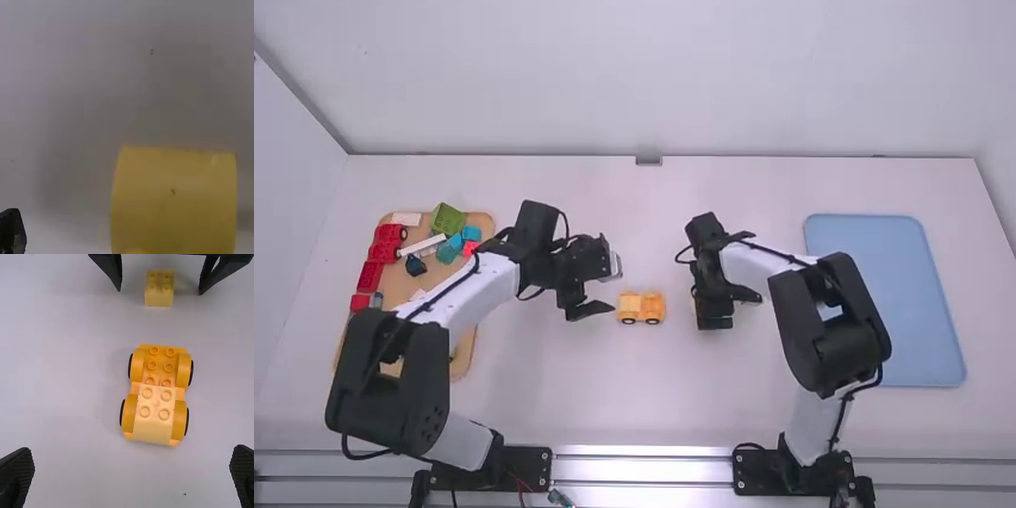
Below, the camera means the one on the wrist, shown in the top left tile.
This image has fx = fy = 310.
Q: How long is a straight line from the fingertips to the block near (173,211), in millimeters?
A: 20 millimeters
